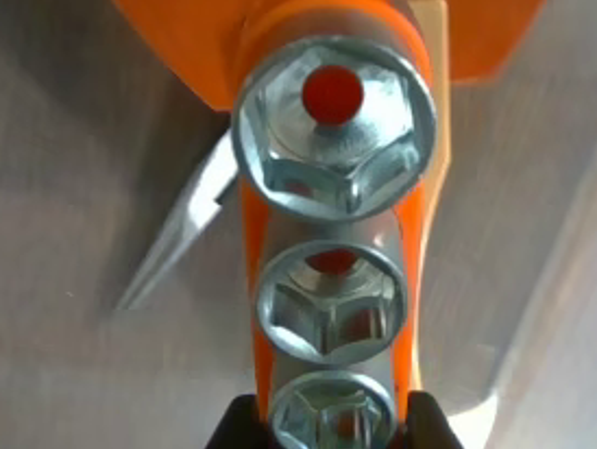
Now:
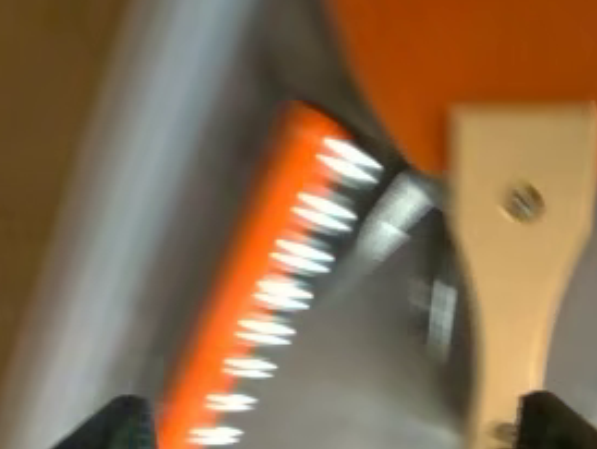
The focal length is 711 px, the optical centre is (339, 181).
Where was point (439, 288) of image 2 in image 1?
hidden
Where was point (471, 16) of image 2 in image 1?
out of view
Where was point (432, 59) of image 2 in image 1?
out of view
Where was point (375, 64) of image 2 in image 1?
out of view
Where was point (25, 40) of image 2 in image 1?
out of view
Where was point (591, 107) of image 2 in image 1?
out of view
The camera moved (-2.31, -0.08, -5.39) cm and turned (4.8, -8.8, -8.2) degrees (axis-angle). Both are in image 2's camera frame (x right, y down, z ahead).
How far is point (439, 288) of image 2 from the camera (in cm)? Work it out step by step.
In image 1: hidden, so can't triangulate
Estimated depth ≈ 22.5 cm
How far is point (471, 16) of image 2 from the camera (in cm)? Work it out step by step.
In image 1: out of view, so can't triangulate
Estimated depth ≈ 16.9 cm
